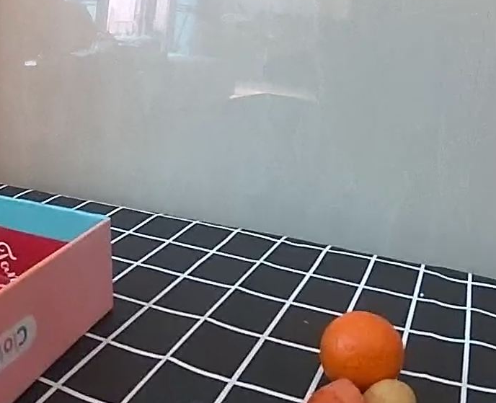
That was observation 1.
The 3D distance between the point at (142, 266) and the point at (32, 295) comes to 15 cm.
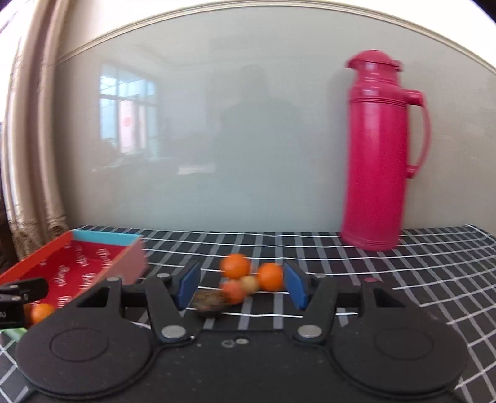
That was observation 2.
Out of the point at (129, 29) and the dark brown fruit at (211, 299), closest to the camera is the dark brown fruit at (211, 299).
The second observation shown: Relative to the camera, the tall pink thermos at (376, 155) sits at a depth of 35 cm.
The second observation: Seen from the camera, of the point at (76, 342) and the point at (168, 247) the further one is the point at (168, 247).
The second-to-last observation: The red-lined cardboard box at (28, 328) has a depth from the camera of 24 cm.
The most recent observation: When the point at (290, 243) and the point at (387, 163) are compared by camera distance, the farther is the point at (290, 243).
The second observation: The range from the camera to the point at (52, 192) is 50 cm.
